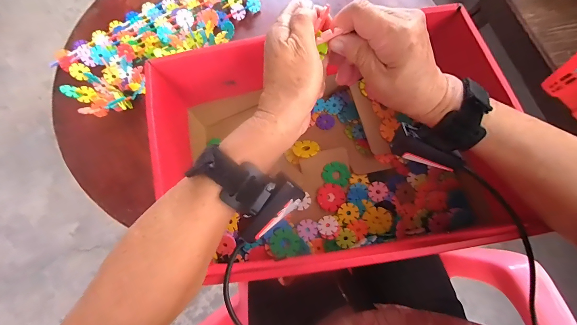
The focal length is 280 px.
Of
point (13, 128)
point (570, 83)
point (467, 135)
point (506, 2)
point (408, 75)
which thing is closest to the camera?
point (408, 75)

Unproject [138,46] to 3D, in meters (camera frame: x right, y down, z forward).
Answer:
(-0.311, -0.240, 0.571)

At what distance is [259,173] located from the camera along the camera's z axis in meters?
0.218

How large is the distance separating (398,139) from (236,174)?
0.182 m

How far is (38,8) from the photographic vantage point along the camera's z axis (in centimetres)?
130.6

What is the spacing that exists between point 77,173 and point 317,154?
42.8cm

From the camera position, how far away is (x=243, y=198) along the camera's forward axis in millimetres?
214

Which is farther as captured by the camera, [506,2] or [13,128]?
[13,128]

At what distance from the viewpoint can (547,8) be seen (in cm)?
87.6

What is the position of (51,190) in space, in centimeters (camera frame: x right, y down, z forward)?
(-85.0, 9.9, 98.8)

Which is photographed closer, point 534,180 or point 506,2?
point 534,180

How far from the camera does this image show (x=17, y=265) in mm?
919

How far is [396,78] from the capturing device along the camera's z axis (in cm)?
21.9

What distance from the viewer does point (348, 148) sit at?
463 mm

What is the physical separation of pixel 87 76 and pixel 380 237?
1.906ft

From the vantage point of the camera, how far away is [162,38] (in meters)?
0.519

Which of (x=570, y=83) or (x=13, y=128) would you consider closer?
(x=570, y=83)

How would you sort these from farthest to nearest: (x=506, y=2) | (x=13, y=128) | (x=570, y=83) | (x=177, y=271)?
(x=13, y=128)
(x=506, y=2)
(x=570, y=83)
(x=177, y=271)

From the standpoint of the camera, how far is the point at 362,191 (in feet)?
1.432

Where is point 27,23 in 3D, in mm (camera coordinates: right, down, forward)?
(-1202, -640, 1270)

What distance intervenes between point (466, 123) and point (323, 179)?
237 mm

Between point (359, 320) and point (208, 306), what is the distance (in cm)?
73.0

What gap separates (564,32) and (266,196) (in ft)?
3.568
